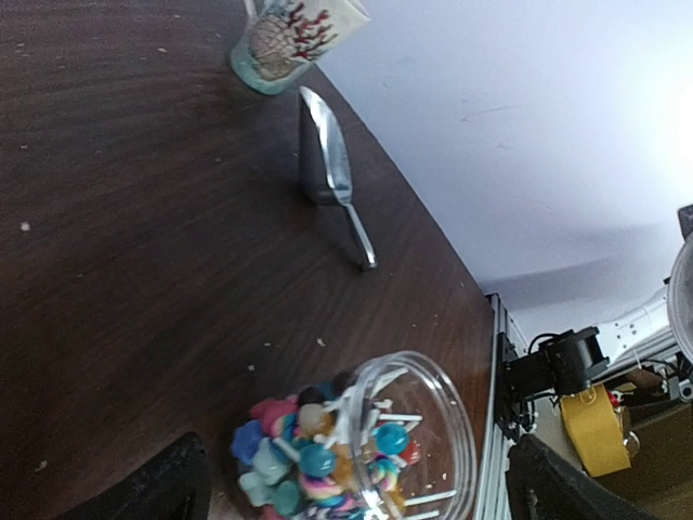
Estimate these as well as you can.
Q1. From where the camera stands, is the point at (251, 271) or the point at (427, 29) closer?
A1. The point at (251, 271)

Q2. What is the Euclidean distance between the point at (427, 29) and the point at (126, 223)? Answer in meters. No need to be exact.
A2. 0.57 m

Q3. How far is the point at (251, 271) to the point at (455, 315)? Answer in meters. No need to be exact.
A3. 0.32 m

